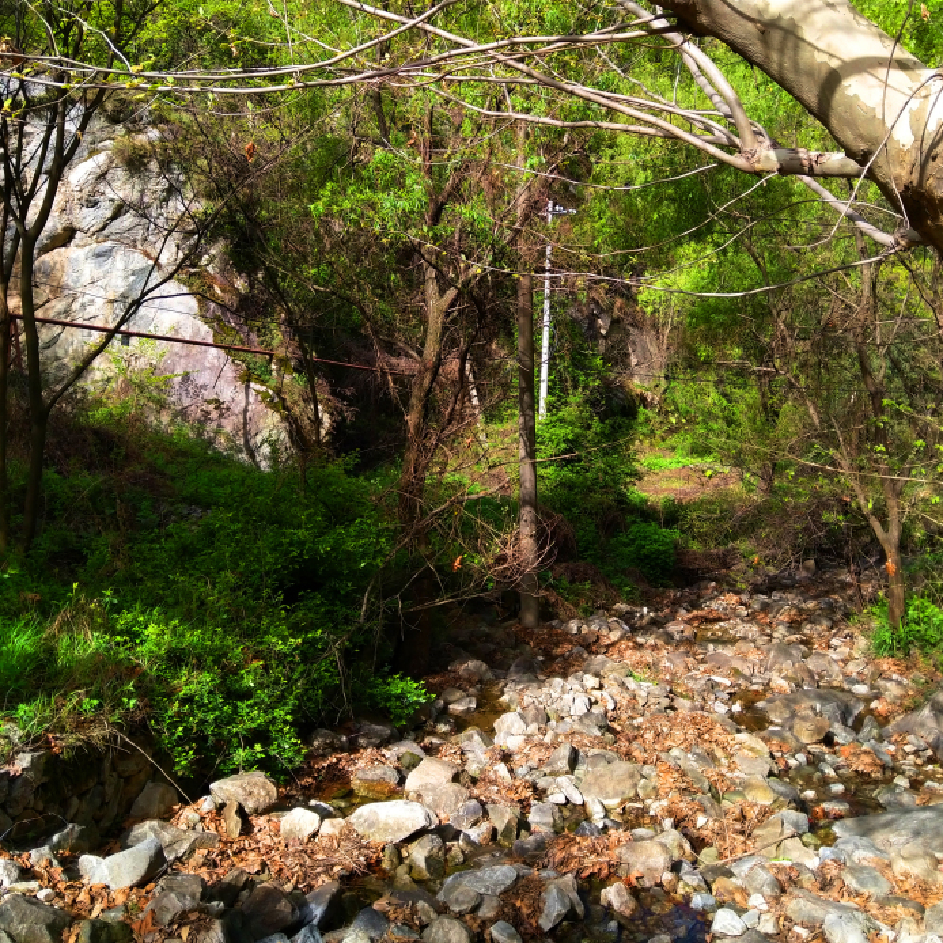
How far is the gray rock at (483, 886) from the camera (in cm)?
466.0
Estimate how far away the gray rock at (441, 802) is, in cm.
547.3
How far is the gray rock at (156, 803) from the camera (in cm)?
496.5
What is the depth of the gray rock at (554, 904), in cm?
445.3
